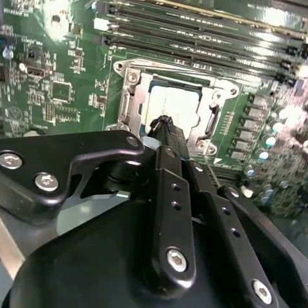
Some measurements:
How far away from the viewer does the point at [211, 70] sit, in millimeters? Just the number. 201
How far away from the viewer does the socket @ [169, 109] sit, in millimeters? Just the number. 209
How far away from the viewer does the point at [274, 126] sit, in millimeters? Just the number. 216
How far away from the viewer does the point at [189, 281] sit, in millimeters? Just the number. 62
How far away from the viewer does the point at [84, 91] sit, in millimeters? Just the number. 212
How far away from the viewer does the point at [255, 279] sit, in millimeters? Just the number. 70
